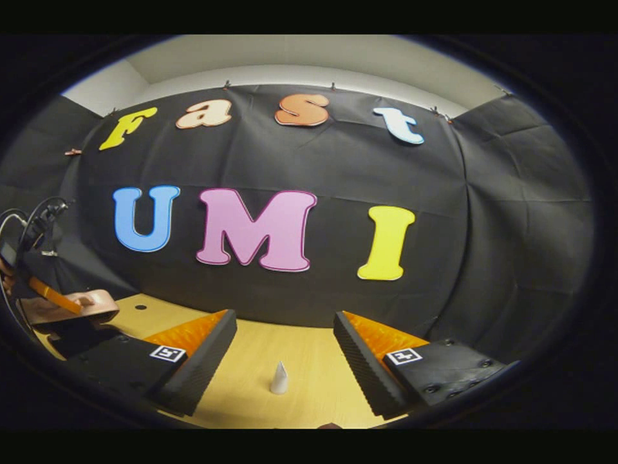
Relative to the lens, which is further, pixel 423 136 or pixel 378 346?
pixel 423 136

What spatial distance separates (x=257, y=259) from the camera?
1.997ft

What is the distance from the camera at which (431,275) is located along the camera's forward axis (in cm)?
65.2

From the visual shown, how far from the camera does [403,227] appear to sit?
24.64 inches

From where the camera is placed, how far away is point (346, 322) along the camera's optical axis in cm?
12.3

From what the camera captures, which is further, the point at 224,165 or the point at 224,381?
the point at 224,165

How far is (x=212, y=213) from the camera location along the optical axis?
0.580 m

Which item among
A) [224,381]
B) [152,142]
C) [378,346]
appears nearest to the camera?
[378,346]

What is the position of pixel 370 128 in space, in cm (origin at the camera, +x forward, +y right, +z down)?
(59.4, 24.5, -44.3)

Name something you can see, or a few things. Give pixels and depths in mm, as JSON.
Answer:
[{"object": "white bottle", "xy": [279, 379], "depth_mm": 278}]

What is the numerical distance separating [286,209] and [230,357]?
0.553 meters

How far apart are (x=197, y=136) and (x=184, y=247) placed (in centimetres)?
48.3

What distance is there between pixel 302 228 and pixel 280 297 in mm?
275

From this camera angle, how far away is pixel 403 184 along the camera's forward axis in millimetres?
614

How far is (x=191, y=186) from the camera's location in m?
0.569

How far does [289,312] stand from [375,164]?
2.167 feet

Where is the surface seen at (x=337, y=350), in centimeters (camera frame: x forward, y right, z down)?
(54.2, 11.2, 45.0)

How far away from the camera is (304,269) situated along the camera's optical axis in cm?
62.1
